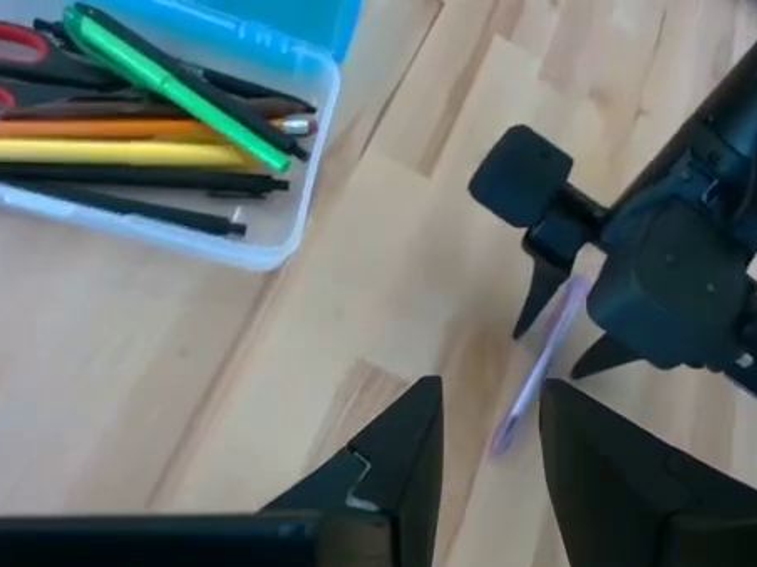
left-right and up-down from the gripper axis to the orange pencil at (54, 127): 7.9 inches left, then 1.9 inches up
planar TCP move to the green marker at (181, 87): 5.9 inches left, then 2.7 inches up
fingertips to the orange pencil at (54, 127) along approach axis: 7.1 inches
